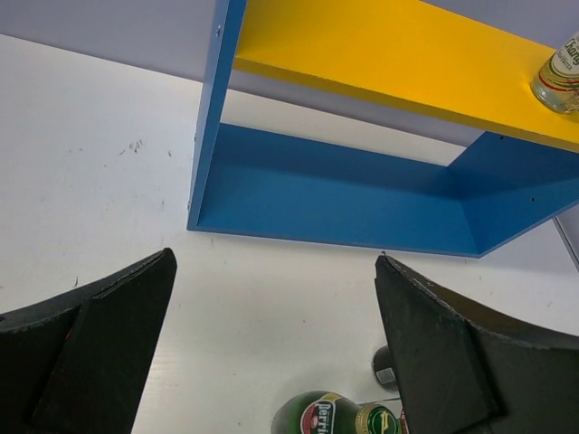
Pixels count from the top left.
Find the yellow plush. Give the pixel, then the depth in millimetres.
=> not found
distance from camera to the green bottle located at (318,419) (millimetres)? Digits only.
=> 298
